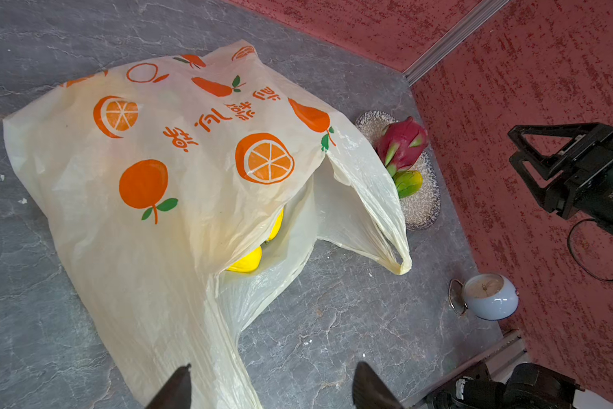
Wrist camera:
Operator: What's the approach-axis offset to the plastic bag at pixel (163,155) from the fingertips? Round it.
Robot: 17cm.
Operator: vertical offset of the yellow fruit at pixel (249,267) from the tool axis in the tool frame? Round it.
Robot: Down: 11cm.
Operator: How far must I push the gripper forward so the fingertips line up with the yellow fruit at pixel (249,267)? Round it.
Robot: 21cm.
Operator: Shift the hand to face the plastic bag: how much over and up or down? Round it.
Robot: Left: 9cm, up: 3cm.
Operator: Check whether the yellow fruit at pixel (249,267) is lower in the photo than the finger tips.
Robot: No.
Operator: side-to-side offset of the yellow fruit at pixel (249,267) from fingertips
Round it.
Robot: Left: 3cm.
